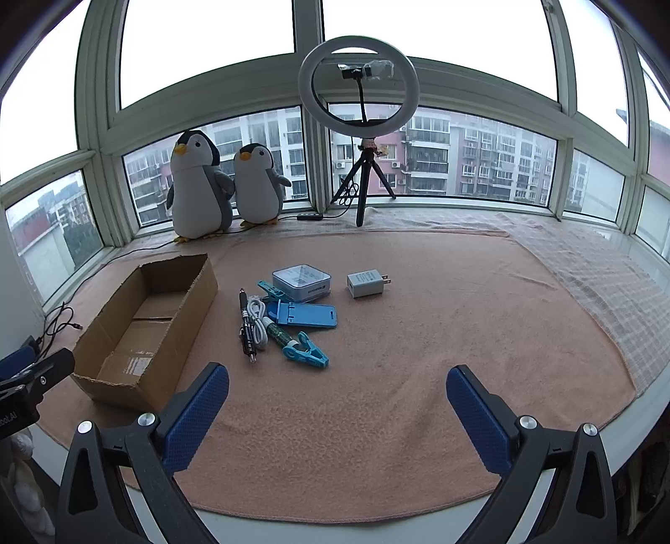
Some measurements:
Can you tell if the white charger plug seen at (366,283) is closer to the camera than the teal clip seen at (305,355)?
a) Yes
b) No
b)
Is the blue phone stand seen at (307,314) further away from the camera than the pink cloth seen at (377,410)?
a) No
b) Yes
b)
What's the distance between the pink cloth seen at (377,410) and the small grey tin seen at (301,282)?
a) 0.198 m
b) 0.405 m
a)
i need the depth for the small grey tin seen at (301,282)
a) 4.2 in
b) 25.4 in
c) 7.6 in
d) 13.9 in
d)
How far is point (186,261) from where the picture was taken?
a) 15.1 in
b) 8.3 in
a)
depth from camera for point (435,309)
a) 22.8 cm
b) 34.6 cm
b)
